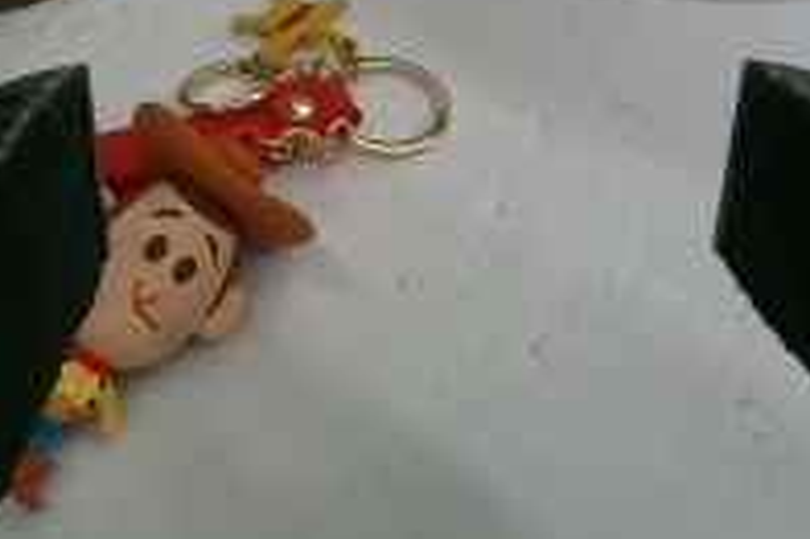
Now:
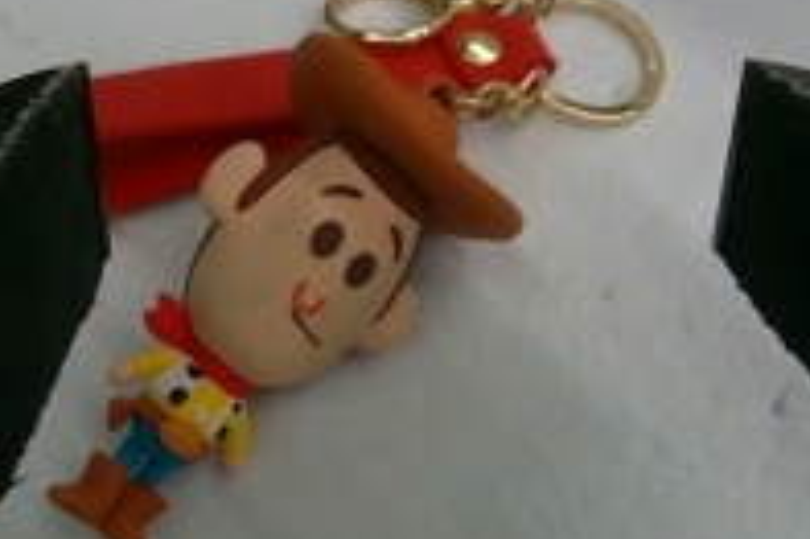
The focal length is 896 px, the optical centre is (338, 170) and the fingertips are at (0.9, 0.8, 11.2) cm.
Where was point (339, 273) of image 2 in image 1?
[168, 273]
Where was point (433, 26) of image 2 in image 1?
[262, 94]
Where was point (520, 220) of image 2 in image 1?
[312, 228]
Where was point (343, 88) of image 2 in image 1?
[163, 140]
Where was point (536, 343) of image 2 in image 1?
[345, 324]
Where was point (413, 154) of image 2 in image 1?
[216, 183]
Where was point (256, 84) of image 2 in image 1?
[117, 150]
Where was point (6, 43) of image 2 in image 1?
out of view
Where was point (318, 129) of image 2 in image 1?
[153, 173]
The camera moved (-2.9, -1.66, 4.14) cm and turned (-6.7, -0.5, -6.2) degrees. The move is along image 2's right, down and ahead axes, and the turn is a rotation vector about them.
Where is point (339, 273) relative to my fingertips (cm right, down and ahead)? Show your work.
Same point in image 1: (168, 273)
Lens distortion: small
Without the rotation = (168, 273) rotated by (6.7, 0.5, 6.2) degrees = (173, 150)
Shift in x = 173 - 339 = -166 px
Pixels from centre = 173 - 338 = -165 px
Depth = (focal length * move right - pixels from centre * move ahead) / shift = (896 * (-2.9) - (-165) * 4.14) / (-166) = (-2598.4 - (-683.1)) / (-166) = -1915.3 / (-166) = 11.5 cm
Right of the camera = (x - centre x) * depth / focal length = (339 - 338) * 11.5 / 896 = 0.0 cm
Down from the camera = (y - centre y) * depth / focal length = (273 - 170) * 11.5 / 896 = 1.3 cm
From the fingertips = (right, down, depth) - fingertips = (0.0, 1.3, 11.5) - (0.9, 0.8, 11.2) = (-0.9, 0.5, 0.3) cm
Between the fingers? yes
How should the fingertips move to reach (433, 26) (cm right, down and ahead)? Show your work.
Same point in image 1: (262, 94)
Lens distortion: small
Without the rotation = (262, 94) rotated by (6.7, 0.5, 6.2) degrees = (283, -20)
Shift in x = 283 - 433 = -150 px
Pixels from centre = 283 - 338 = -55 px
Depth = (focal length * move right - pixels from centre * move ahead) / shift = (896 * (-2.9) - (-55) * 4.14) / (-150) = (-2598.4 - (-227.7)) / (-150) = -2370.7 / (-150) = 15.8 cm
Right of the camera = (x - centre x) * depth / focal length = (433 - 338) * 15.8 / 896 = 1.7 cm
Down from the camera = (y - centre y) * depth / focal length = (26 - 170) * 15.8 / 896 = -2.5 cm
From the fingertips = (right, down, depth) - fingertips = (1.7, -2.5, 15.8) - (0.9, 0.8, 11.2) = (0.8, -3.3, 4.6) cm
Between the fingers? no
